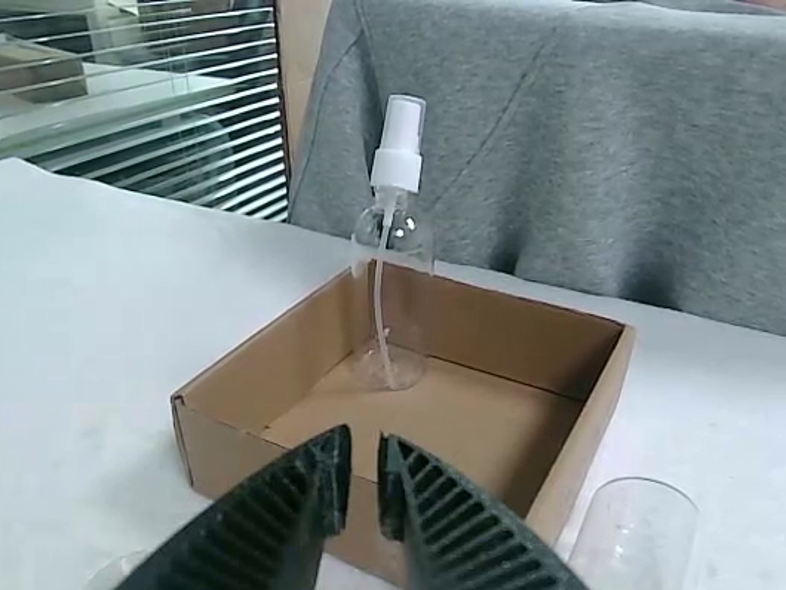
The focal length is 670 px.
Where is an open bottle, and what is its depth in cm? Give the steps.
Location: (632, 549)
Opposite edges: (575, 544), (687, 571)
Size in pixels = √((687 - 575)² + (571 - 544)²) = 115 px
True size ≈ 4.5 cm
Distance from the camera = focal length · true size / size in pixels = 670 · 4.5 / 115 = 26.2 cm
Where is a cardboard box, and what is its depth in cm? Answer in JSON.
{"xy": [226, 443], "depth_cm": 26.6}
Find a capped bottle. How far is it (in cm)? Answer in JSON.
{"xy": [390, 282], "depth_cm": 34.5}
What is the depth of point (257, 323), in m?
0.436
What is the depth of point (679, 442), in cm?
34.8
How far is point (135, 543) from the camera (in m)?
0.278
